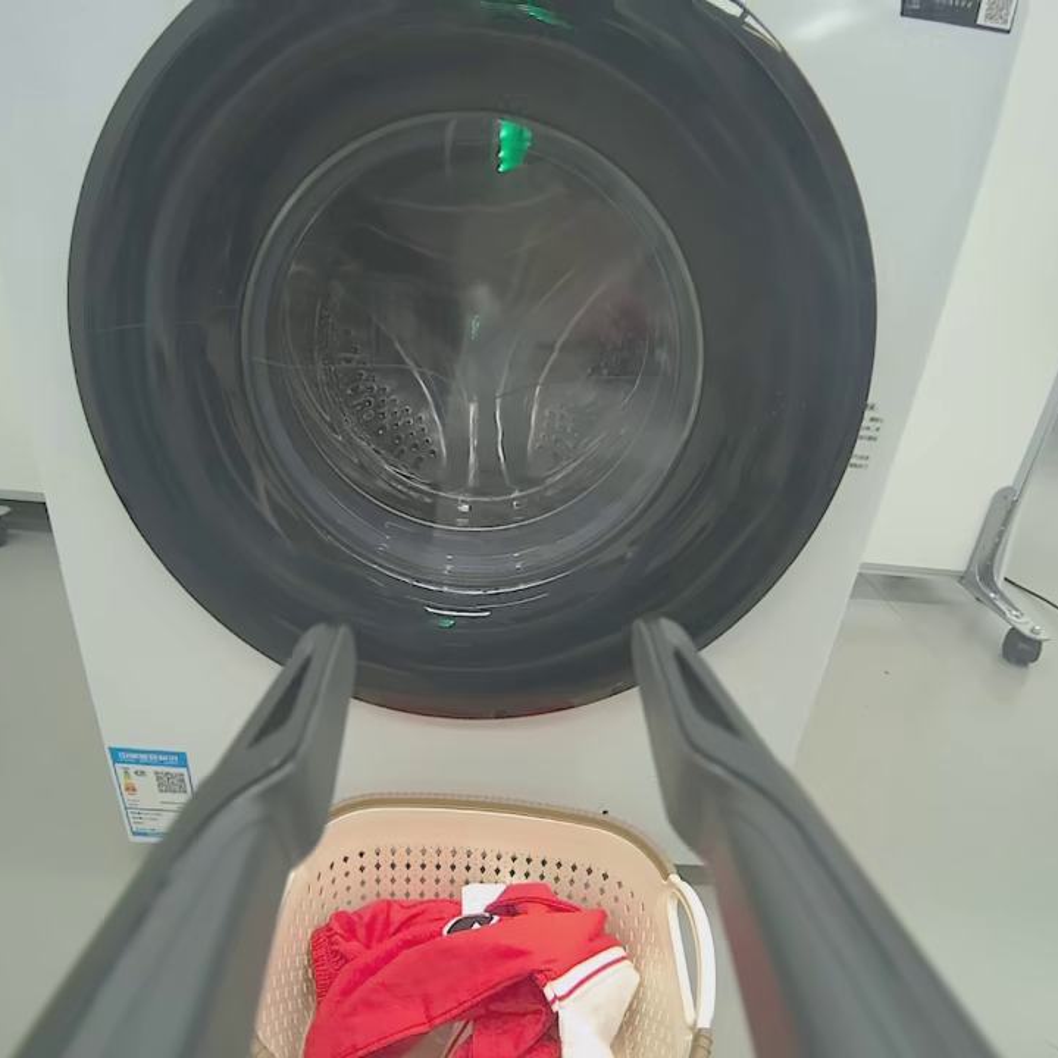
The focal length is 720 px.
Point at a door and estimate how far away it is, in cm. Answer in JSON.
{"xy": [156, 340], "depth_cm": 39.4}
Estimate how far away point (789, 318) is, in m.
0.37
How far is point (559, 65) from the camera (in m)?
0.33
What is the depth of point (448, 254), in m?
0.42
